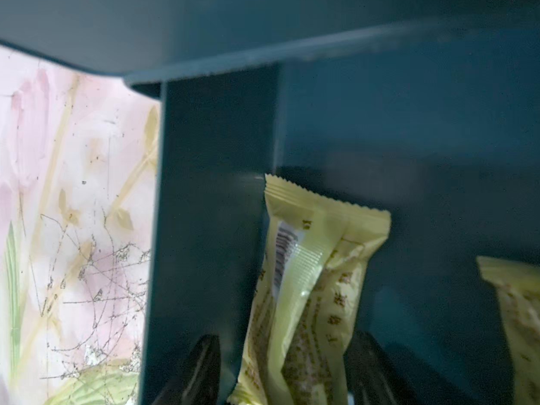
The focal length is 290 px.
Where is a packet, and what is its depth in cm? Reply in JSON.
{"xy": [324, 237], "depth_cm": 9.6}
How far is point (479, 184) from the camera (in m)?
0.094
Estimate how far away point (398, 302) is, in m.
0.105
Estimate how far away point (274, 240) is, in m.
0.110
